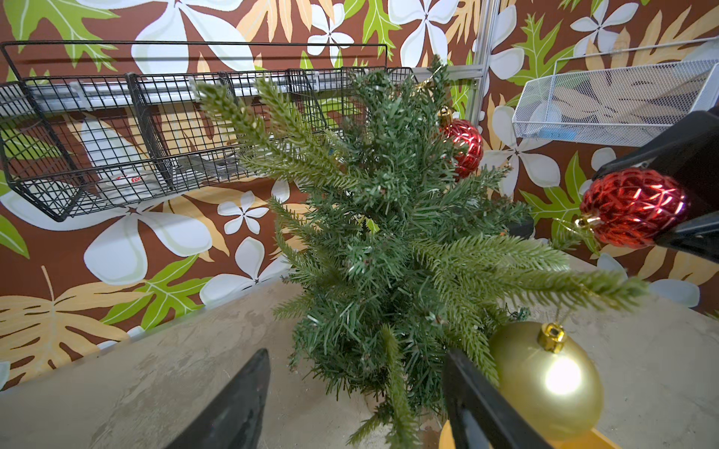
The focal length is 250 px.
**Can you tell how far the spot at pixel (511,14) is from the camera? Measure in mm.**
Approximately 648 mm.

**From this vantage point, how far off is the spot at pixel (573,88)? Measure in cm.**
Estimated at 58.2 cm.

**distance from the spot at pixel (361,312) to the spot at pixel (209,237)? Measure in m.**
0.440 m or so.

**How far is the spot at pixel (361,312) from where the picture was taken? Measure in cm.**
Its depth is about 19.9 cm.

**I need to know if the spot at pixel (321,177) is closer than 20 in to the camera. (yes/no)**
Yes.

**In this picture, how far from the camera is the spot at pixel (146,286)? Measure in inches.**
That's 19.0 in.

